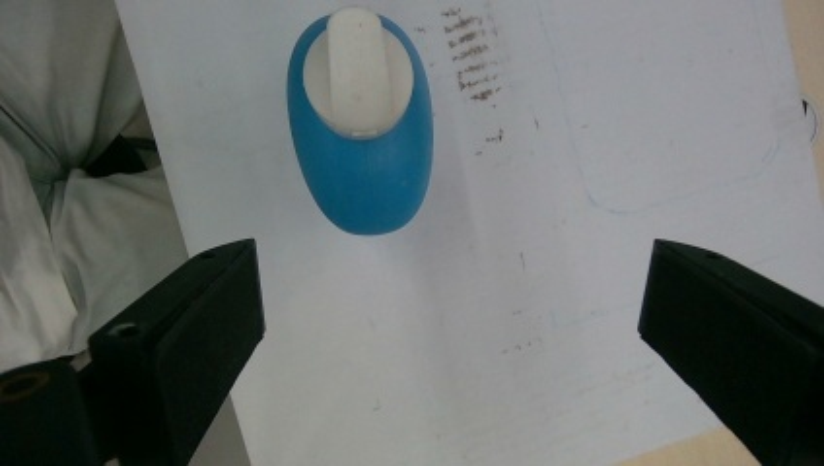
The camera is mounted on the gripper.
### How broad is the white cap?
A: 0.7 cm B: 1.5 cm C: 3.1 cm D: 0.4 cm
C

### Give the depth of the white cap relative to the camera.
A: 11.9 cm B: 20.4 cm
A

